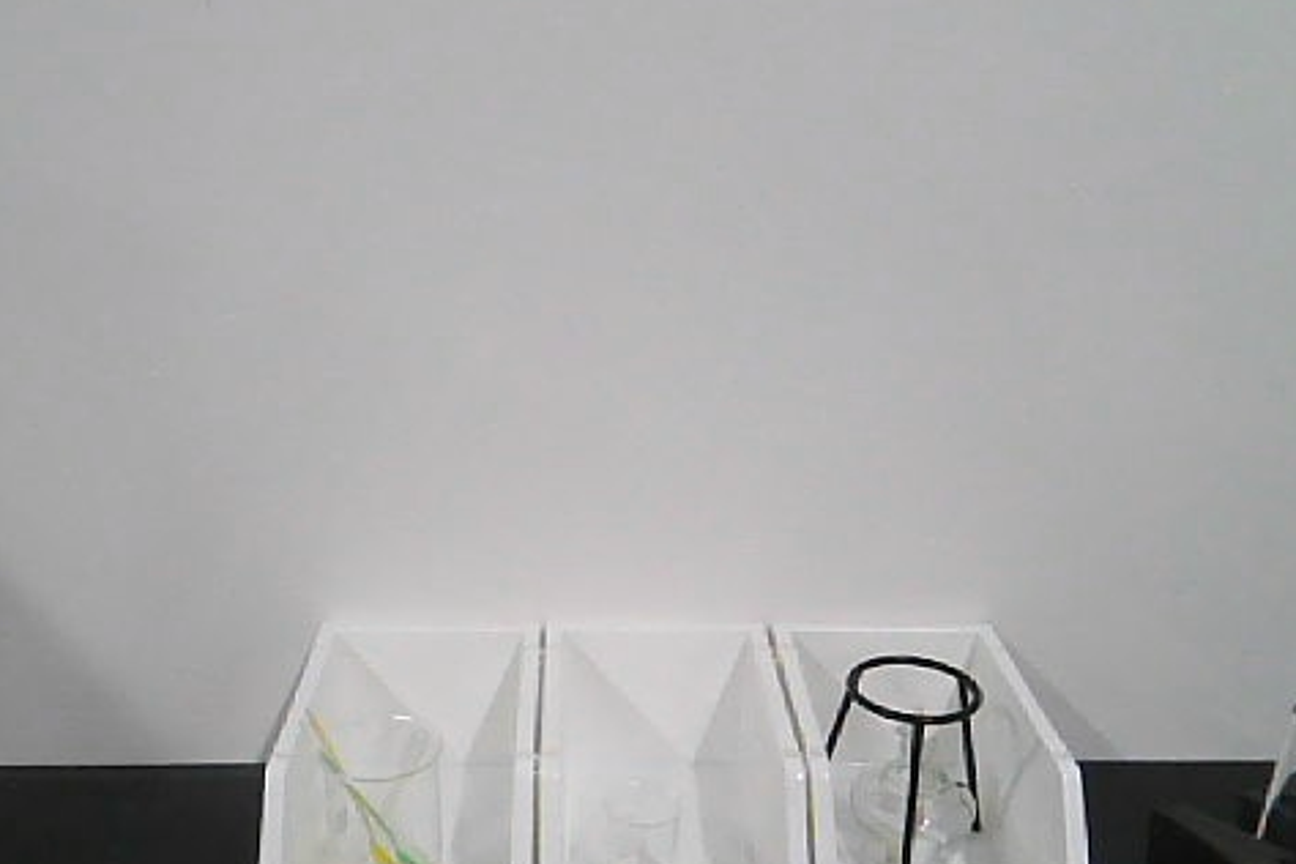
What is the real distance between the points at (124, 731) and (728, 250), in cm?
54.5
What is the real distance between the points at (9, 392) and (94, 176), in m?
0.15
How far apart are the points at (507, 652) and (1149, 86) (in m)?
0.54
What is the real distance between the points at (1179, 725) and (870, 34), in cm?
53.8
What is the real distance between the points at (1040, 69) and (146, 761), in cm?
75.5
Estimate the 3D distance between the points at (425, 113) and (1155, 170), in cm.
44.7
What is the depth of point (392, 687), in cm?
94.9
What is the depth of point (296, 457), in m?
0.89
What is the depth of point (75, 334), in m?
0.86
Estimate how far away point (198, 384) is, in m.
0.87
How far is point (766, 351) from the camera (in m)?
0.86
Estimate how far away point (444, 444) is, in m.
0.89
